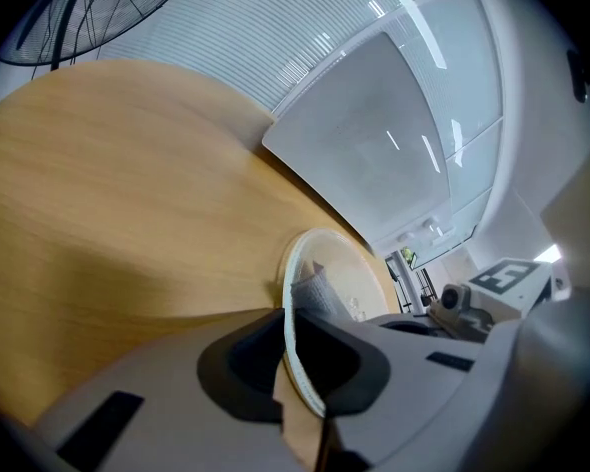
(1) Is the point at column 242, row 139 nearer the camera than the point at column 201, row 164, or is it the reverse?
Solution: The point at column 201, row 164
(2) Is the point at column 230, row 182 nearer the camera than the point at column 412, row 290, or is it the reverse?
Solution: The point at column 230, row 182
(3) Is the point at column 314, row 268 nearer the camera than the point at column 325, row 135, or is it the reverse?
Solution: The point at column 314, row 268
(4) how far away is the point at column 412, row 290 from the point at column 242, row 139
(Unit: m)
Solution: 1.485 metres
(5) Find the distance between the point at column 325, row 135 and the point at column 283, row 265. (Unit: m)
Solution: 0.191 metres
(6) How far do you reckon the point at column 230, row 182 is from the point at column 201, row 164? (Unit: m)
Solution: 0.036 metres
